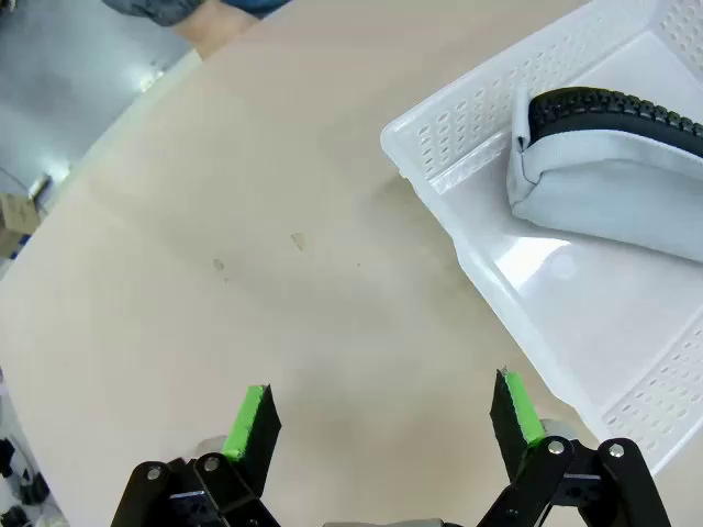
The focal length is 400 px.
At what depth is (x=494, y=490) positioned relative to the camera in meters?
0.221

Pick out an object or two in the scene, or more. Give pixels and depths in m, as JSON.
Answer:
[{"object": "basket", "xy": [460, 115], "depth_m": 0.196}]

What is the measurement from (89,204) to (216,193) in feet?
0.456

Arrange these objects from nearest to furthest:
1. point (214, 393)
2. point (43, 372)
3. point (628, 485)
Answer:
point (628, 485)
point (214, 393)
point (43, 372)

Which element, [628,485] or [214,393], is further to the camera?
[214,393]

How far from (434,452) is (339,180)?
0.186 metres

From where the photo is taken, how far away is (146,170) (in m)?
0.284

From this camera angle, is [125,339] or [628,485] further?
[125,339]

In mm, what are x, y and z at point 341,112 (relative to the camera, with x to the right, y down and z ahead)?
(-13, -121, 262)

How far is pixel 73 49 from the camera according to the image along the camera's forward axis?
1.002 metres

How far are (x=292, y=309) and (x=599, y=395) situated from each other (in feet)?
0.675

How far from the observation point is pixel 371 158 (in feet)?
0.837

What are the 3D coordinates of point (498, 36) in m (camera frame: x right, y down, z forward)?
(0.105, -0.189, 0.250)

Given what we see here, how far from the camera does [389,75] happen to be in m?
0.260

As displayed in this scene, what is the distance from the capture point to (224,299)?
0.261 meters

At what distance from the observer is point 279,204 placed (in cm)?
26.2

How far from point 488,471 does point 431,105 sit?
214 mm

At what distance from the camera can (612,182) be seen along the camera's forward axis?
0.548 ft
